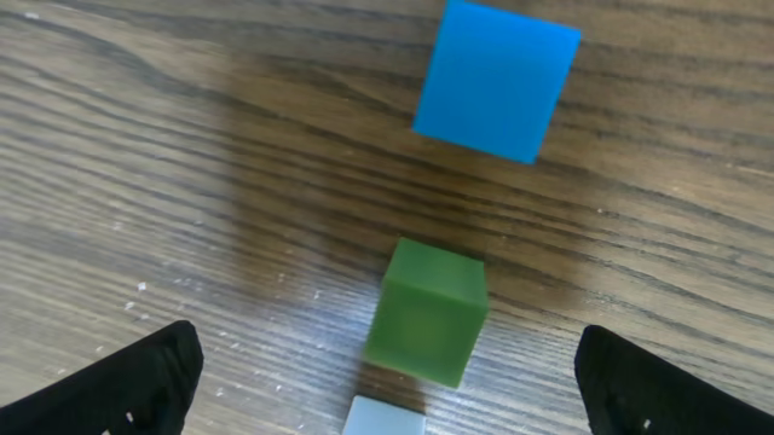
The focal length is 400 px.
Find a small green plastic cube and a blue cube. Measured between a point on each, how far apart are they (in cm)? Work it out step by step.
Small green plastic cube: at (433, 302), depth ≈ 9.3 cm
Blue cube: at (503, 53), depth ≈ 7.6 cm
Gap across the image ≈ 5.3 cm
Depth gap = 9.3 - 7.6 = 1.7 cm
Total distance = sqrt(gap across the image^2 + depth gap^2) = sqrt(5.3^2 + 1.7^2) = 5.6 cm
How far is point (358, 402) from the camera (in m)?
0.135
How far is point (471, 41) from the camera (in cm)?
7.6
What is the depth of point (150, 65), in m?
0.116
